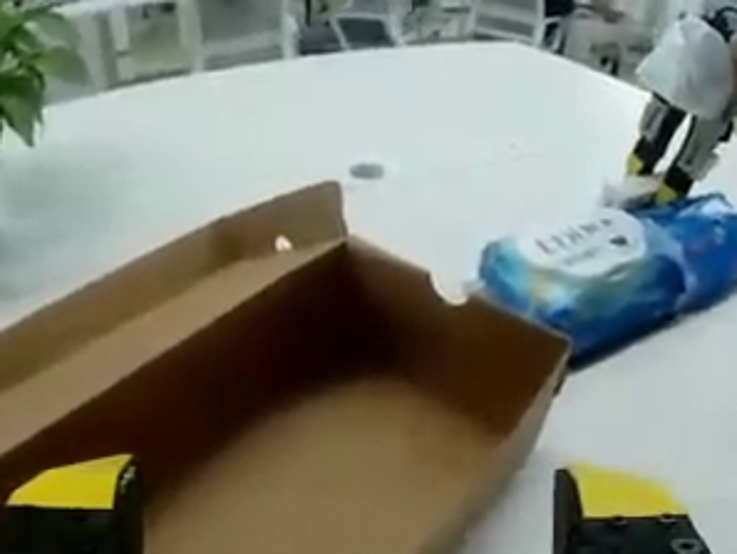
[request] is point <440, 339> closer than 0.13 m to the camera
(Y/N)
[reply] N
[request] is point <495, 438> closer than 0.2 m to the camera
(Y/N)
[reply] N
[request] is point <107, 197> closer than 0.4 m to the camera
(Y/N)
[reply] N
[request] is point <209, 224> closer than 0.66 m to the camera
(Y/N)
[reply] Y
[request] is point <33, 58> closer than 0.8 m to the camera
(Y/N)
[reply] Y
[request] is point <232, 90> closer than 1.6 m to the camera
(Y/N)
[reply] Y
